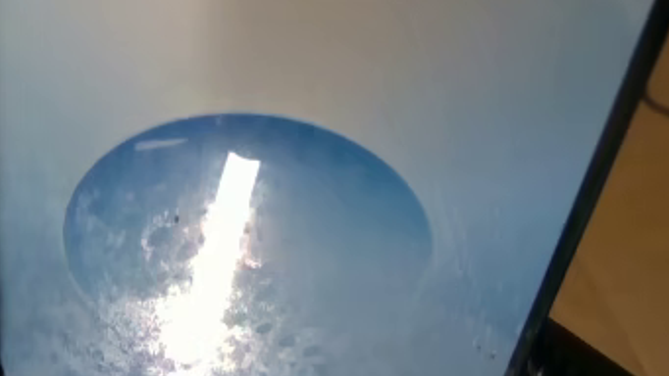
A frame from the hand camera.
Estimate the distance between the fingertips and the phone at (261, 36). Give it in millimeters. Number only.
52
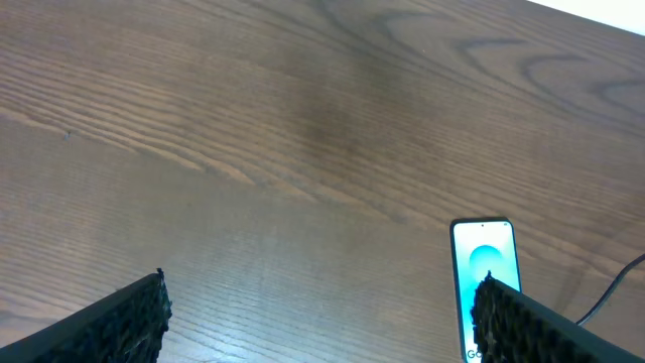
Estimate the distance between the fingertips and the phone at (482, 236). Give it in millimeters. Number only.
340
